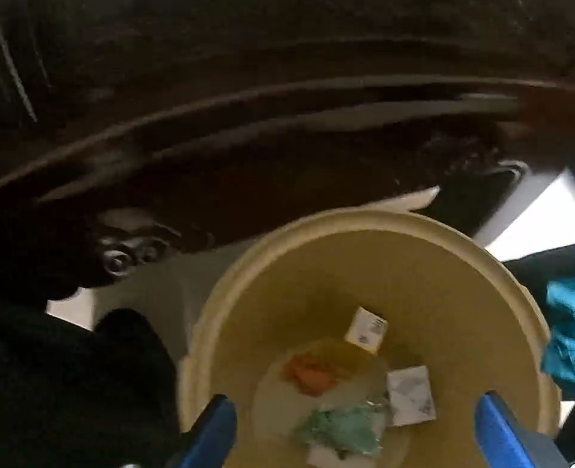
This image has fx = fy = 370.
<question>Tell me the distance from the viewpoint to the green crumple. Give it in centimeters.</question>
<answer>39.9 centimeters</answer>
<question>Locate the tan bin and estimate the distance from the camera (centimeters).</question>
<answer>column 523, row 322, 25.8 centimeters</answer>
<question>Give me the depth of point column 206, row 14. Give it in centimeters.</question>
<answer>15.8 centimeters</answer>
